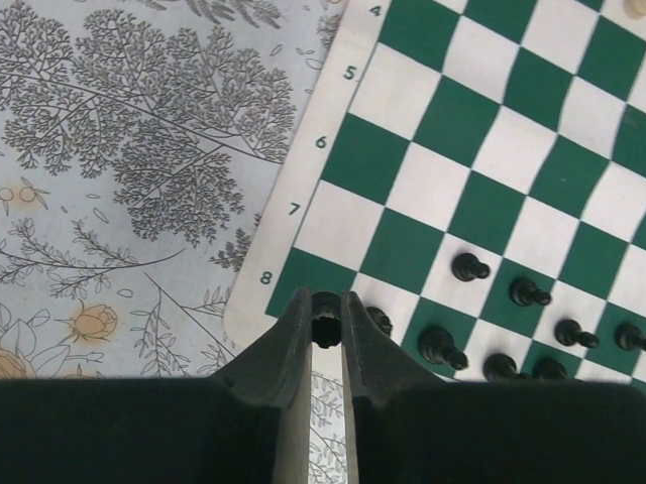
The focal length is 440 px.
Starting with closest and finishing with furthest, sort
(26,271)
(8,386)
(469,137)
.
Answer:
1. (8,386)
2. (26,271)
3. (469,137)

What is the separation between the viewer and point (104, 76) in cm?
20.6

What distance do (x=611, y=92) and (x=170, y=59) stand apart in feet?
0.787

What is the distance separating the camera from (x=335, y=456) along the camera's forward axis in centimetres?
23.4

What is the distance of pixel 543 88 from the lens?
9.25 inches

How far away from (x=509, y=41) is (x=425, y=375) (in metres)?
0.217

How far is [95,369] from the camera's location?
0.213 meters

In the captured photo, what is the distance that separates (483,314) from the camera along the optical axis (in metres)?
0.239

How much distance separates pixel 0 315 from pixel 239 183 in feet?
0.419

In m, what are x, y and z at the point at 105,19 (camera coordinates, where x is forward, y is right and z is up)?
(0.204, -0.101, 0.104)

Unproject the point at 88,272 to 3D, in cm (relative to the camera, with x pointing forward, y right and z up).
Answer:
(21.0, -11.2, -1.5)

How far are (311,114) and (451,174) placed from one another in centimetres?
8.1

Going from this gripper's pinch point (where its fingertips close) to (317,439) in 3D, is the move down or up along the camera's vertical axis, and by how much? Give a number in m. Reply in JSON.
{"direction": "down", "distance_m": 0.086}

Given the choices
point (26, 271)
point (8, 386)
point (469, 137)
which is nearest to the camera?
point (8, 386)

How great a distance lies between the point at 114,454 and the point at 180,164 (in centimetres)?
19.8

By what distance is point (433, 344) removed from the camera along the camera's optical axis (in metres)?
0.229

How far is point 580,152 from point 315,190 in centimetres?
15.3

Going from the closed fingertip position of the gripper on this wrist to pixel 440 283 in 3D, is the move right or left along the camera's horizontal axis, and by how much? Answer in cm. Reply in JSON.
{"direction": "right", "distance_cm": 6.2}

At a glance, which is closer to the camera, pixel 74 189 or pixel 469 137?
pixel 74 189

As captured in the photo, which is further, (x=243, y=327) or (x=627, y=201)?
(x=627, y=201)

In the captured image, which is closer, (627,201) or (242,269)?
(242,269)

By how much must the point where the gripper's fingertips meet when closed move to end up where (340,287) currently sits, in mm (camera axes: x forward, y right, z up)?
(78, 7, -4)

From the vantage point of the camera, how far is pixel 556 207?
241mm

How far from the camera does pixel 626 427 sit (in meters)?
0.030

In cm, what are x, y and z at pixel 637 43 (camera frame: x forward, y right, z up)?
(24.2, 18.0, 11.4)

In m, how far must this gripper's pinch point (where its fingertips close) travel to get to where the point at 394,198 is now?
0.096

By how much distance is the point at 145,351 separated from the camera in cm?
21.6
